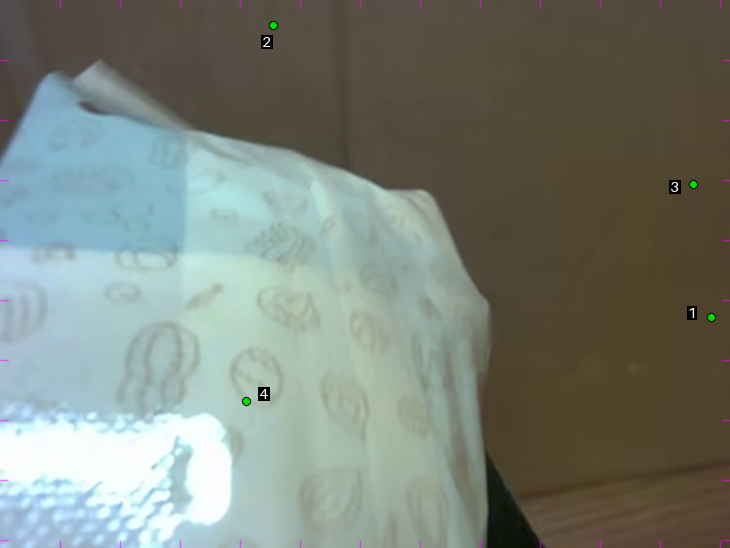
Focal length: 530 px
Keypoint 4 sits 2.5 inches from the camera.
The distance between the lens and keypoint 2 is 9.5 inches.
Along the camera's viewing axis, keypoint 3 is 11.9 inches out.
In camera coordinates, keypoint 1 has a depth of 13.9 inches.
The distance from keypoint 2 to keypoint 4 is 8.7 inches.
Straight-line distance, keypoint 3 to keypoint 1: 4.3 inches.
